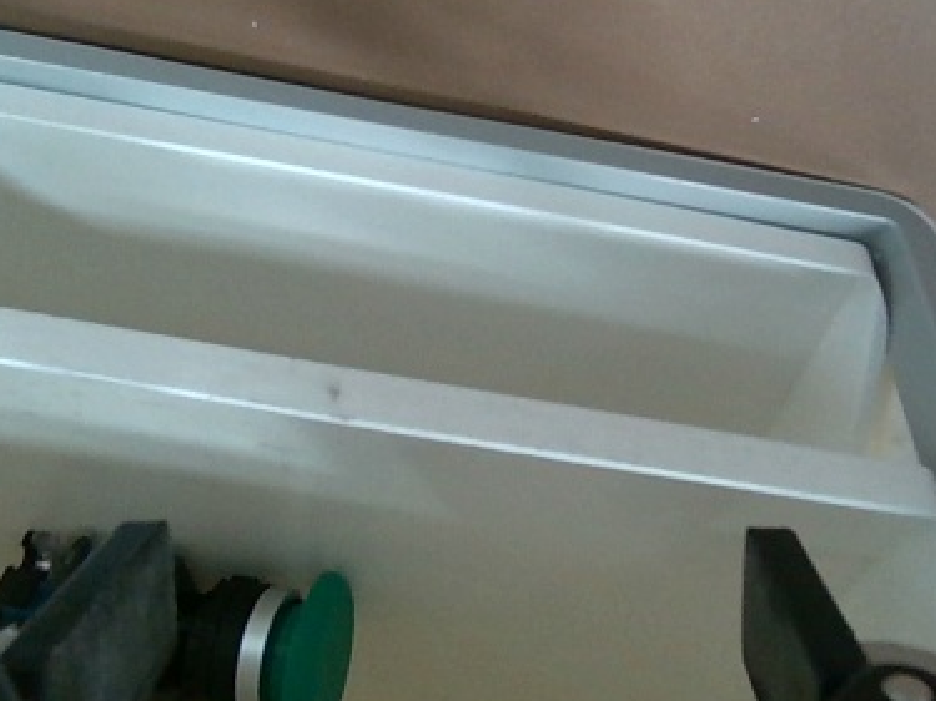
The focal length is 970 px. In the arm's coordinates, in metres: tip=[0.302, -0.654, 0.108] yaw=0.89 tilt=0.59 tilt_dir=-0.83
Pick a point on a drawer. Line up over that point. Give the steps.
Drawer: pixel (363, 405)
Where the gripper would land: (458, 580)
Offset right in the image ≈ -0.021 m
Offset up in the image ≈ 0.012 m
Image right, in the arm's axes = (cos(yaw), sin(yaw)) = (cos(0.89), sin(0.89)) = (0.629, 0.777)
Image up, in the arm's axes = (-sin(yaw), cos(yaw)) = (-0.777, 0.629)
Move = offset right · image right + offset up · image up = -0.021 · (0.629, 0.777) + 0.012 · (-0.777, 0.629) = (-0.023, -0.009) m
Target = tip + move = (0.302, -0.654) + (-0.023, -0.009) = (0.279, -0.663) m
Length of the move = √((-0.023)² + (-0.009)²) = 0.025 m
Lined up already (within 0.02 m)? 0.025 ≥ 0.02, so no
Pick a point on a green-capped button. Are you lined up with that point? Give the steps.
Green-capped button: pixel (285, 652)
Where the gripper would land: (458, 580)
Offset right in the image ≈ -0.042 m
Offset up in the image ≈ -0.051 m
Image right, in the arm's axes = (cos(yaw), sin(yaw)) = (cos(0.89), sin(0.89)) = (0.629, 0.777)
Image up, in the arm's axes = (-sin(yaw), cos(yaw)) = (-0.777, 0.629)
Move = offset right · image right + offset up · image up = -0.042 · (0.629, 0.777) + (-0.051) · (-0.777, 0.629) = (0.013, -0.065) m
Target = tip + move = (0.302, -0.654) + (0.013, -0.065) = (0.315, -0.719) m
Length of the move = √(0.013² + (-0.065)²) = 0.066 m
Lined up (within 0.02 m)? 0.066 ≥ 0.02, so no
